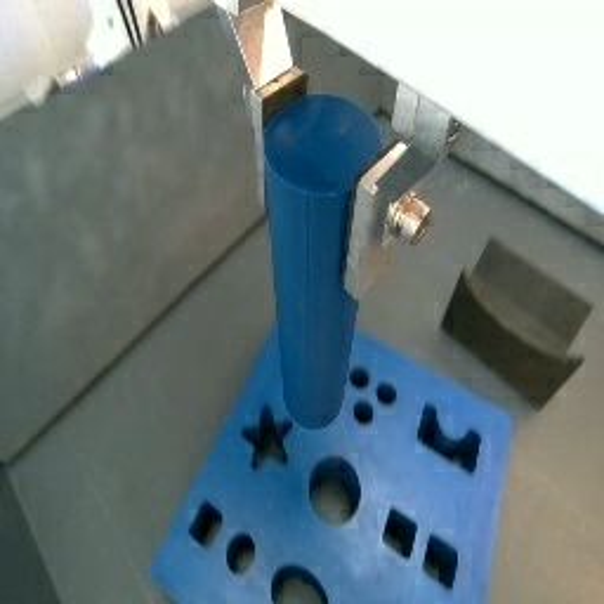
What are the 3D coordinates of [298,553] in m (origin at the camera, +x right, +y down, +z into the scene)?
(0.003, 0.143, 0.282)

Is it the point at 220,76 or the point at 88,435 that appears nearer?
the point at 88,435

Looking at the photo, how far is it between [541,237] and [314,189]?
503 mm

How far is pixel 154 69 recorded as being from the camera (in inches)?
16.91

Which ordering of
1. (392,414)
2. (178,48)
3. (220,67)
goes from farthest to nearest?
(220,67) > (178,48) > (392,414)

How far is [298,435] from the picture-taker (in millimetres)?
325

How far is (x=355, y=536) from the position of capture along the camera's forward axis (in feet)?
0.941

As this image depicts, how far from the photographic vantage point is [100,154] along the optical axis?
400mm

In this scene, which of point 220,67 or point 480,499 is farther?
point 220,67

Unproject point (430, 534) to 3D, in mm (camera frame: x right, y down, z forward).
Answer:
(106, 135, 287)

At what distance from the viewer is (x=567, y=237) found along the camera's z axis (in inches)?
19.56

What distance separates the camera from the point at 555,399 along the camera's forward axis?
0.389 meters

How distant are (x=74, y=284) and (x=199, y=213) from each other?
153 millimetres

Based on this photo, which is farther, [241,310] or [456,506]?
[241,310]

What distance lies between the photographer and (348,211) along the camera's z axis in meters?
0.125

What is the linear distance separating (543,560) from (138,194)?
48.8 centimetres

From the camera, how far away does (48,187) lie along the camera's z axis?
14.72 inches

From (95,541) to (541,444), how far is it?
0.435m

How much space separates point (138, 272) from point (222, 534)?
24.7 centimetres

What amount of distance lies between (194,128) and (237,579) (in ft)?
1.233

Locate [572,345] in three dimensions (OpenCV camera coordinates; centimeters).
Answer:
(31.7, 3.5, 41.8)

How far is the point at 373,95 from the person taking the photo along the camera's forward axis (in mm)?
619

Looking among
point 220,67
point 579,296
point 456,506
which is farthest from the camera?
point 220,67
